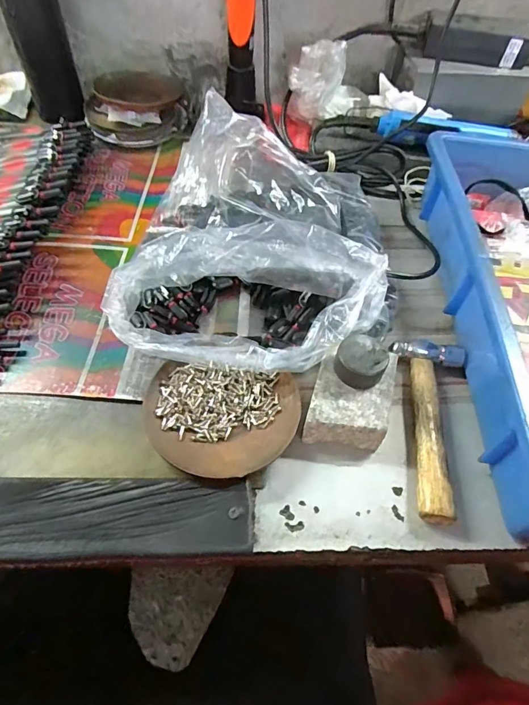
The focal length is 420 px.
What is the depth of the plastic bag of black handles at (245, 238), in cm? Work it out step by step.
Endpoints: (158, 203), (386, 324)
True size ≈ 24.0 cm
Size in pixels = √((386 - 158)² + (324 - 203)²) = 258 px
Distance = focal length × true size / size in pixels = 420 × 24.0 / 258 = 39.1 cm
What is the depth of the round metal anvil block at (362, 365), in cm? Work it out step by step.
Endpoints: (372, 338), (348, 386)
True size ≈ 4.1 cm
Size in pixels = √((372 - 348)² + (386 - 338)²) = 54 px
Distance = focal length × true size / size in pixels = 420 × 4.1 / 54 = 31.9 cm
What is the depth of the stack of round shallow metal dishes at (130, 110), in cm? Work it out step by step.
Endpoints: (84, 109), (186, 110)
True size ≈ 13.7 cm
Size in pixels = √((186 - 84)² + (110 - 109)²) = 102 px
Distance = focal length × true size / size in pixels = 420 × 13.7 / 102 = 56.4 cm
